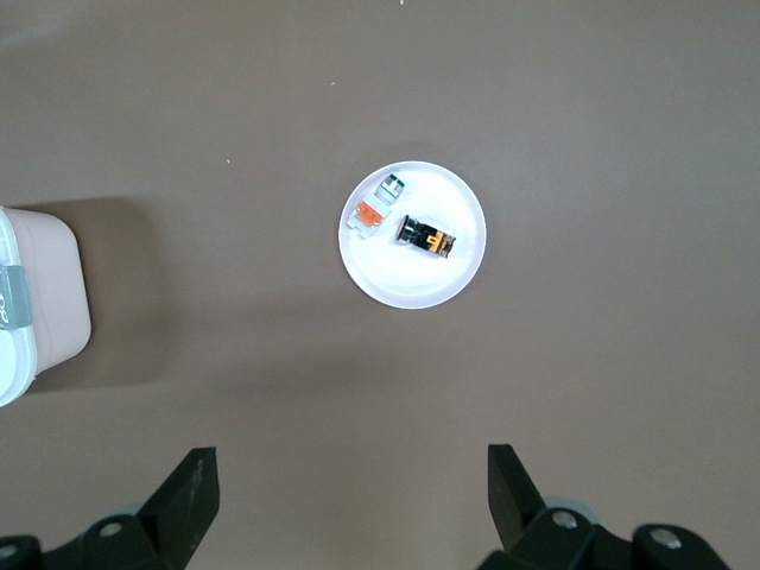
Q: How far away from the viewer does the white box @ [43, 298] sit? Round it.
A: Approx. 0.53 metres.
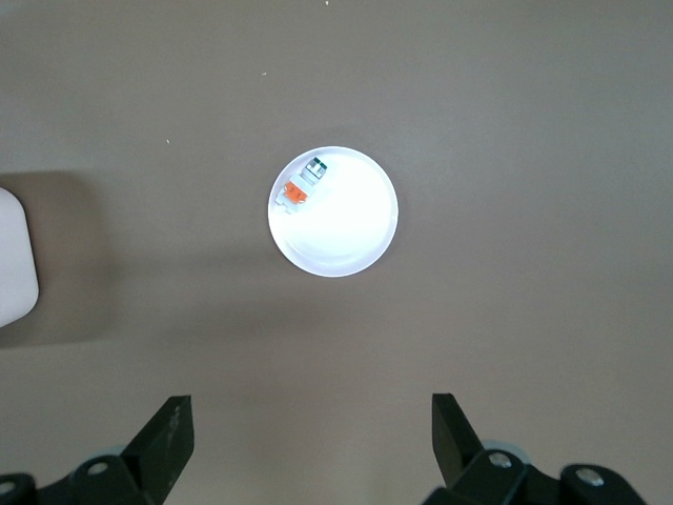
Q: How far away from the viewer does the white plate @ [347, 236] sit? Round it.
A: Approx. 0.60 metres.
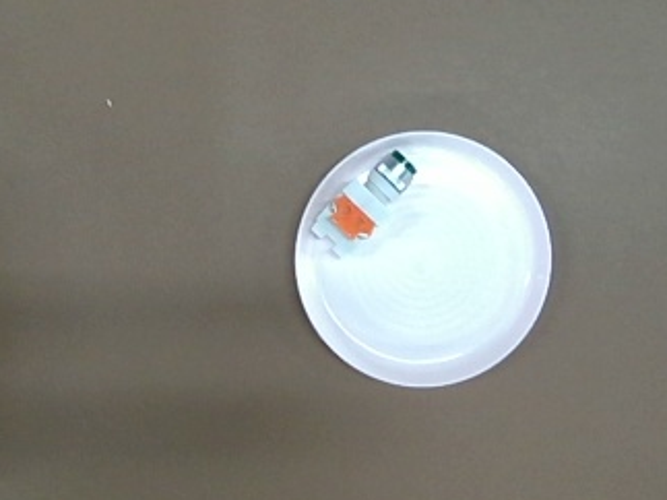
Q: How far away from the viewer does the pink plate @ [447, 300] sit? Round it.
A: Approx. 0.60 metres.
